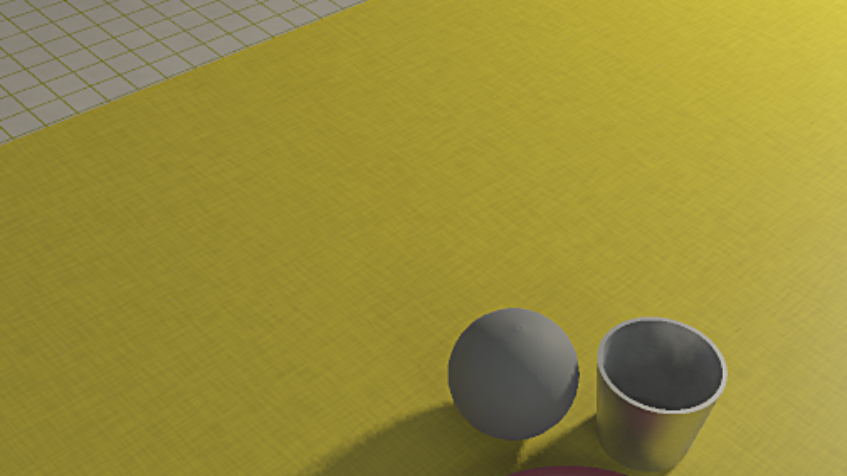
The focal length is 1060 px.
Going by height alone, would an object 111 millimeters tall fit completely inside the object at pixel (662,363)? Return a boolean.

False

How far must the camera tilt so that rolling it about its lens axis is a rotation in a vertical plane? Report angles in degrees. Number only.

41

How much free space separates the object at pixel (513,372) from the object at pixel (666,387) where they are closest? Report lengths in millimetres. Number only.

9

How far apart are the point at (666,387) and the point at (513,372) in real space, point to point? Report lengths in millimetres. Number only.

103

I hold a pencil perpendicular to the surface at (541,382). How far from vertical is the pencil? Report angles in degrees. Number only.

52

